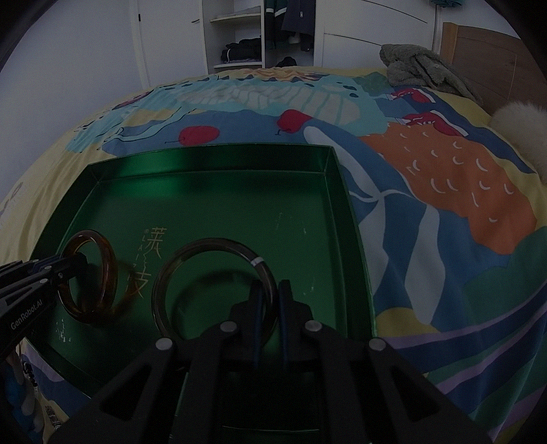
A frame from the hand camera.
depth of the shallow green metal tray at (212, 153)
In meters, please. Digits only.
0.189
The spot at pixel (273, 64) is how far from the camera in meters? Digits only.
1.143
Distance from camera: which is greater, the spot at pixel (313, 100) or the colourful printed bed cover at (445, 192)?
spot at pixel (313, 100)
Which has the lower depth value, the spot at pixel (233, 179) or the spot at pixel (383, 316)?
spot at pixel (383, 316)
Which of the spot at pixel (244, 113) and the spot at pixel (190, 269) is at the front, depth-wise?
spot at pixel (190, 269)
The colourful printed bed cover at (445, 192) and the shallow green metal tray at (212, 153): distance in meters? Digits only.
0.243
